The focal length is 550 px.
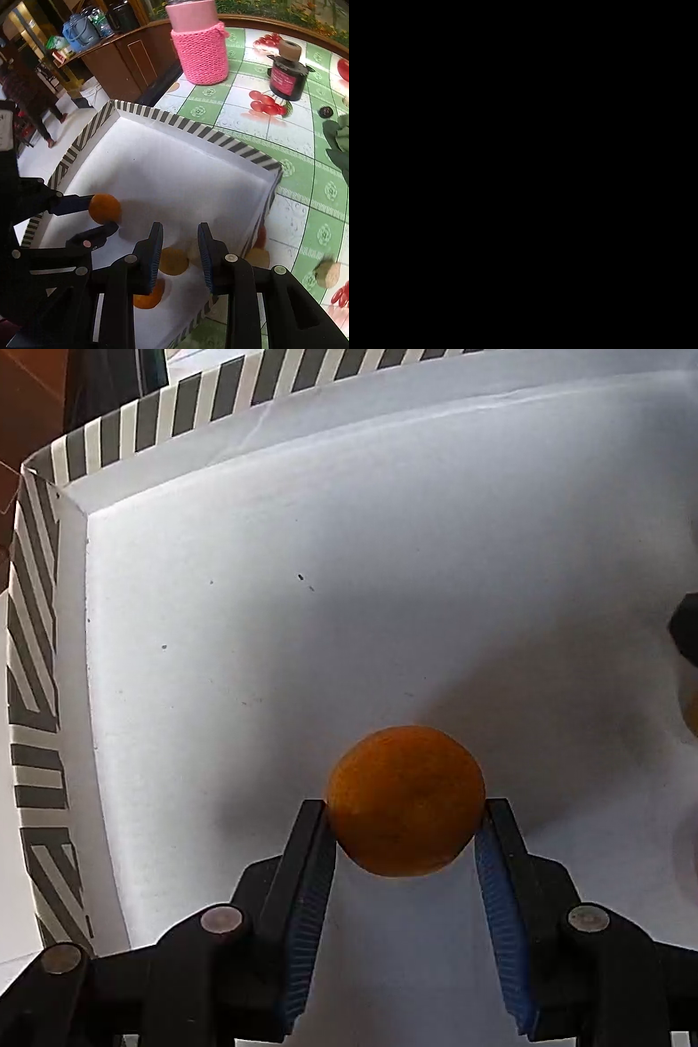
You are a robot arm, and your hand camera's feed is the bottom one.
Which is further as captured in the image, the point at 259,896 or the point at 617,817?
the point at 617,817

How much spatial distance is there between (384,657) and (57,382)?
121.5 centimetres

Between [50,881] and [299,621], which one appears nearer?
[50,881]

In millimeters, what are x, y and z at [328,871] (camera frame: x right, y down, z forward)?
(-5, 36, 109)

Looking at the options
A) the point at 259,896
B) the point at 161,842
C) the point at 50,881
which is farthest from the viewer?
the point at 161,842

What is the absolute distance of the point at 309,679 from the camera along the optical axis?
0.465 feet

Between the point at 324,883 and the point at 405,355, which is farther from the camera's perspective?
the point at 405,355

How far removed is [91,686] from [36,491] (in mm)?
62

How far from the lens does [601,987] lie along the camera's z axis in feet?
0.200

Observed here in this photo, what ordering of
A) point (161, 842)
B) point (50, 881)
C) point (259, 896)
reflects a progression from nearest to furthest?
1. point (259, 896)
2. point (50, 881)
3. point (161, 842)

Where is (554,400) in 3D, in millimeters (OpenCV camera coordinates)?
(61, -91, 142)

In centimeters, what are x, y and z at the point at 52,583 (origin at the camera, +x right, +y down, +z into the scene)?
(-8.8, -3.2, 14.2)

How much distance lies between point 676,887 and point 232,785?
11.7 centimetres

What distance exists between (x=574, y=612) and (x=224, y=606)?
0.311ft

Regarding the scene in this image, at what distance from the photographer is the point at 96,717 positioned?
151 millimetres

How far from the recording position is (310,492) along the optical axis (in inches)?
5.96

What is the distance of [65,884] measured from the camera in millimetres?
119

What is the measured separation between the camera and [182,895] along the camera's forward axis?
13.8 centimetres

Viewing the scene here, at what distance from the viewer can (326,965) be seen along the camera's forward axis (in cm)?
12.9

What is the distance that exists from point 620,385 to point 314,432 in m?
0.099

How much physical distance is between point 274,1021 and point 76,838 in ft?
0.287

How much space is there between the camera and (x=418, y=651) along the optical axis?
13.8 cm

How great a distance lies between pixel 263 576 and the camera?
0.490 ft
